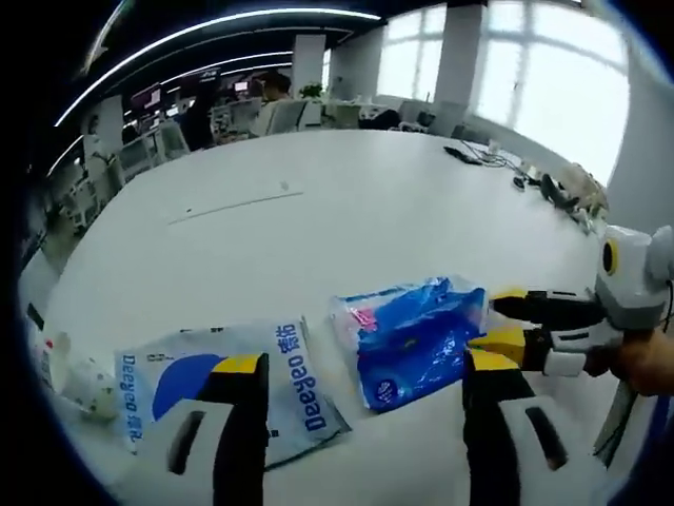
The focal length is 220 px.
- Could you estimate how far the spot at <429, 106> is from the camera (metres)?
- 2.379m
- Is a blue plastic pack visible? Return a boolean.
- true
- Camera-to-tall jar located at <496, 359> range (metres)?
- The camera can't see the tall jar from here.
